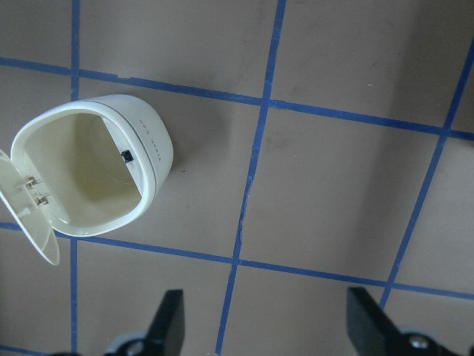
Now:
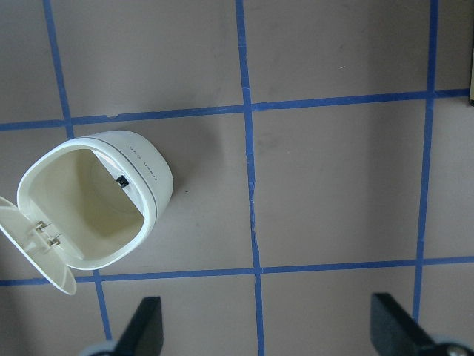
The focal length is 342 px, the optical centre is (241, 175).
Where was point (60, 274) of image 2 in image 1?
[43, 235]
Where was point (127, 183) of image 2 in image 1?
[131, 159]
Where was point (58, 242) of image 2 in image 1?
[46, 202]
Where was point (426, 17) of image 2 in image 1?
[464, 55]
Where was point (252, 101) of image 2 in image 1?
[271, 97]
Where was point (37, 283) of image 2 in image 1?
[9, 228]
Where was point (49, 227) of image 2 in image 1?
[39, 184]
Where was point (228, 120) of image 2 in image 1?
[242, 110]
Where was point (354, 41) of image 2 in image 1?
[387, 62]
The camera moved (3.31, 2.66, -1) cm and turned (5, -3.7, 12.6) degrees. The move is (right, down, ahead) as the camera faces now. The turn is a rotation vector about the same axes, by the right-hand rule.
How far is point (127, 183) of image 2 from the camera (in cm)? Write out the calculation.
Same point in image 1: (131, 159)
Lens distortion: small
Corrected for the turn = (131, 159) rotated by (-5, 3.7, -12.6) degrees = (157, 210)
Parallax in x = 157 - 127 = 30 px
Pixels from centre = 157 - 241 = -84 px
Depth = (focal length * move right - pixels from centre * move ahead) / parallax = (342 * 3.31 - (-84) * (-1)) / 30 = (1132.02 - 84) / 30 = 1048.02 / 30 = 34.9 cm
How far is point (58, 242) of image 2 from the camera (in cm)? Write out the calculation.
Same point in image 1: (46, 202)
Lens distortion: small
Corrected for the turn = (46, 202) rotated by (-5, 3.7, -12.6) degrees = (85, 270)
Parallax in y = 270 - 242 = 28 px
Pixels from centre = 270 - 175 = 95 px
Depth = (focal length * move down - pixels from centre * move ahead) / parallax = (342 * 2.66 - 95 * (-1)) / 28 = (909.72 - (-95)) / 28 = 1004.72 / 28 = 35.9 cm
